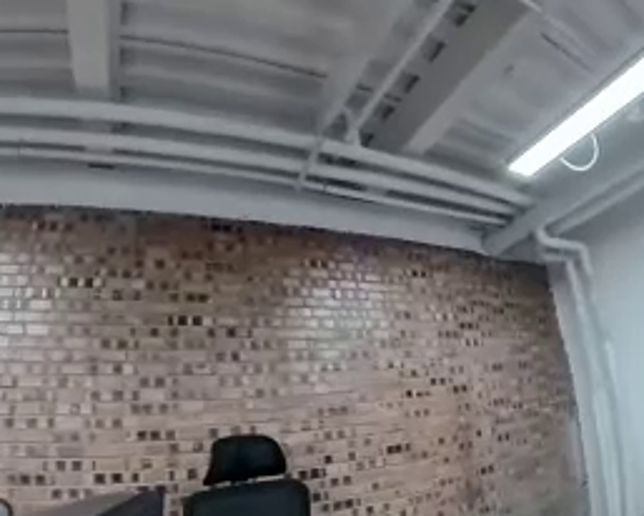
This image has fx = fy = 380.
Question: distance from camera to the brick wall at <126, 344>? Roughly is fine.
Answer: Around 151 cm.

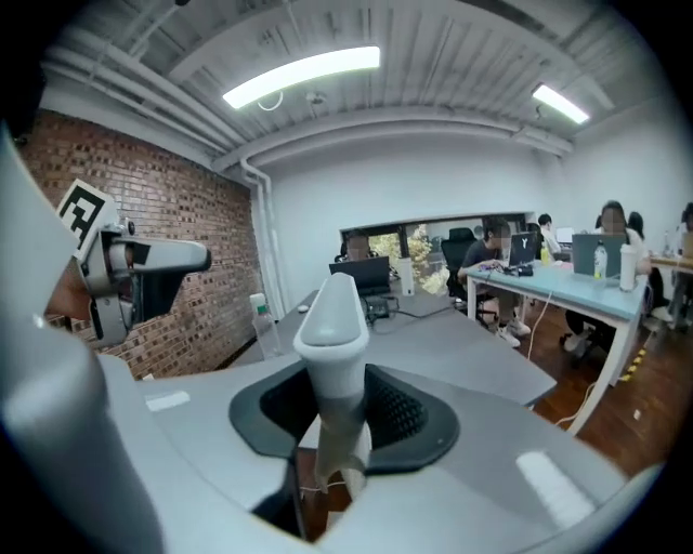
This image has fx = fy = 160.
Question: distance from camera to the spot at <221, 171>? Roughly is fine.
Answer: Around 155 cm.

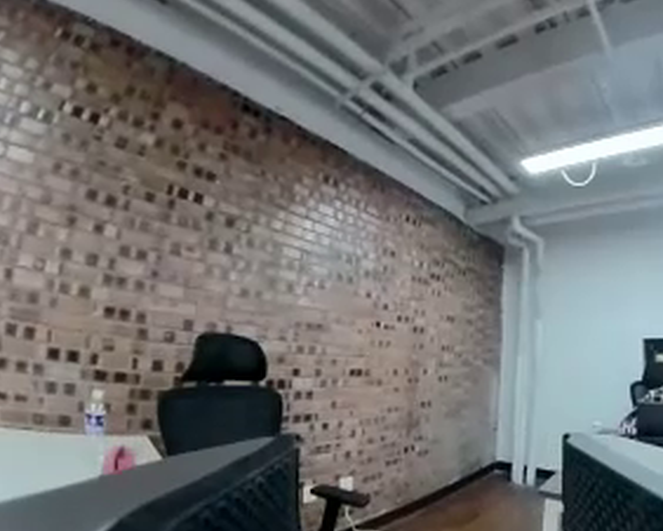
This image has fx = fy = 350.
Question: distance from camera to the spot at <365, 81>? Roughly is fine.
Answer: Around 163 cm.

